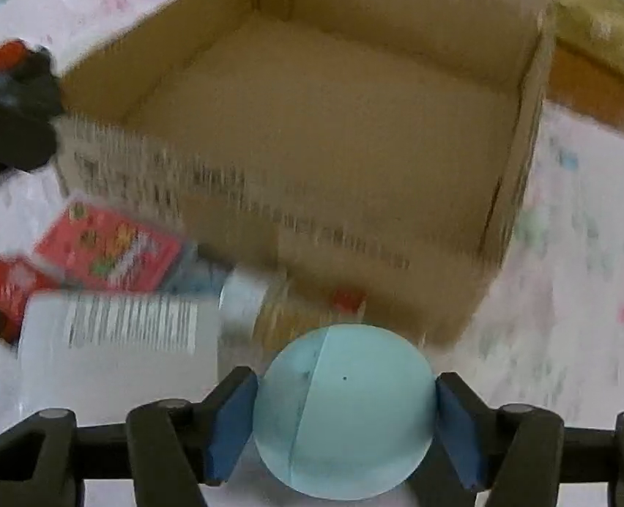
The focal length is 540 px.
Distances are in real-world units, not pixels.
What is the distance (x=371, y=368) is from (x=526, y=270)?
0.213m

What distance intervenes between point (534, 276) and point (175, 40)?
0.289 meters

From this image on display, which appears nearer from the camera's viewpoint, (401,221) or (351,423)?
(351,423)

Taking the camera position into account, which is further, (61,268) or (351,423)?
(61,268)

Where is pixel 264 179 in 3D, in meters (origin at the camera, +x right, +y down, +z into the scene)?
(-0.020, -0.031, 0.229)

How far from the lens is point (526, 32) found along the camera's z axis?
0.364 meters

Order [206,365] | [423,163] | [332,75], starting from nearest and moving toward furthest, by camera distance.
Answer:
[206,365], [423,163], [332,75]

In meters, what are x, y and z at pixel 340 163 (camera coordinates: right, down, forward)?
(0.017, -0.055, 0.333)

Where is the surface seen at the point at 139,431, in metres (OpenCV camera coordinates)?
(-0.030, 0.030, 0.086)

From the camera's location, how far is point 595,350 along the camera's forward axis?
0.281 meters

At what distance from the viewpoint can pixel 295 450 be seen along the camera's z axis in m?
0.125

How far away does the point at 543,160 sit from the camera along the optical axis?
371 mm

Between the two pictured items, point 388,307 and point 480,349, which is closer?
point 388,307

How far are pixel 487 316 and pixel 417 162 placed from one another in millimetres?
109

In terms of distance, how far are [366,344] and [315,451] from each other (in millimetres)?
30

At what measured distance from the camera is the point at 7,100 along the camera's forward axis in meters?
0.151

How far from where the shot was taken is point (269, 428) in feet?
0.428

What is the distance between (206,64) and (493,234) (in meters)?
0.254

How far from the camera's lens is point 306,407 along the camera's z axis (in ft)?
0.417

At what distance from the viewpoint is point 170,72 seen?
373mm

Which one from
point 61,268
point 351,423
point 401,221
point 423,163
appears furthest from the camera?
point 423,163

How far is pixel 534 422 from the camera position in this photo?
88mm

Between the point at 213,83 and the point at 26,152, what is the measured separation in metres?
0.241
